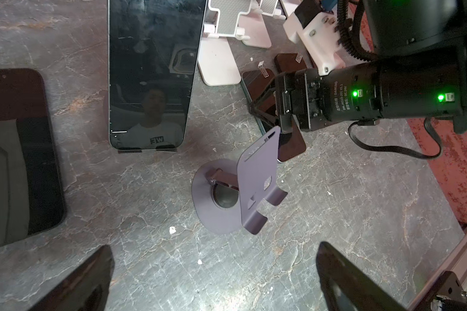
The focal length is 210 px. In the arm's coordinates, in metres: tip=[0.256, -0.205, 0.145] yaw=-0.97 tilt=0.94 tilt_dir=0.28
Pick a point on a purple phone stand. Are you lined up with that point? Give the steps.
Purple phone stand: pixel (248, 179)
Going straight down, the gripper lands at: (159, 244)
Gap right in the image ≈ 0.052 m
Gap up in the image ≈ 0.048 m
Image right, in the arm's axes = (cos(yaw), sin(yaw)) = (cos(-0.97), sin(-0.97)) = (0.565, -0.825)
Image up, in the arm's axes = (-sin(yaw), cos(yaw)) = (0.825, 0.565)
Move = gap right * image right + gap up * image up = 0.052 * (0.565, -0.825) + 0.048 * (0.825, 0.565) = (0.069, -0.016) m
Target = tip + move = (0.256, -0.205) + (0.069, -0.016) = (0.325, -0.221) m
Distance to move = sqrt(0.069^2 + (-0.016)^2) = 0.071 m
Lined up (within 0.02 m)? 0.071 >= 0.02, so no
